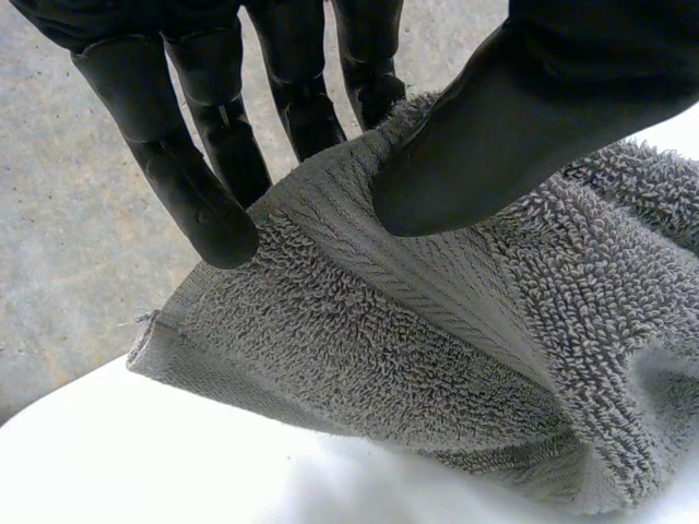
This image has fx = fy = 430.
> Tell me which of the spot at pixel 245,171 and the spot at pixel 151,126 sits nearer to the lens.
The spot at pixel 151,126
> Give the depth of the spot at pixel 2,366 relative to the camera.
53.3cm
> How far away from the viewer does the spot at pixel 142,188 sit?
54.7cm
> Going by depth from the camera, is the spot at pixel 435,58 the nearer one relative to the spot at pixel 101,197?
No
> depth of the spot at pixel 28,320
53.3cm
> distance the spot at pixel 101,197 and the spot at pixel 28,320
18.0cm
